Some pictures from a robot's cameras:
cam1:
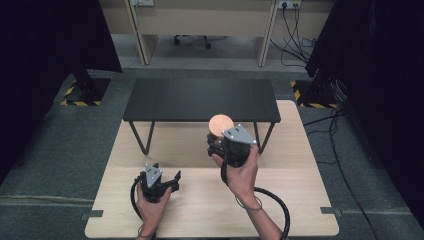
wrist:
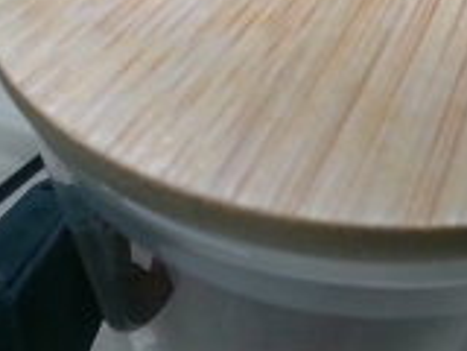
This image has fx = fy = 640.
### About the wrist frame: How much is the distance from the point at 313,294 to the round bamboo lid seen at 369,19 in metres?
0.027 metres

